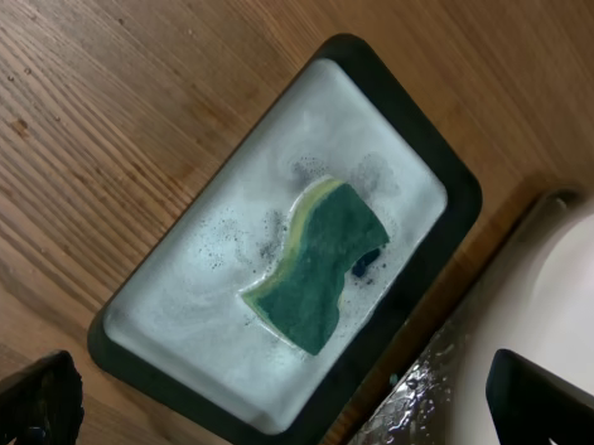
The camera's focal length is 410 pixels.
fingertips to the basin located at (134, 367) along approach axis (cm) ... 14.3
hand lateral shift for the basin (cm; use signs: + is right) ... -10.5
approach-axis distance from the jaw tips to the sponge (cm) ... 18.5
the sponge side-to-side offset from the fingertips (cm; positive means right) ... 2.7
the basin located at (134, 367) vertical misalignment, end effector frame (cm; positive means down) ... 14.2
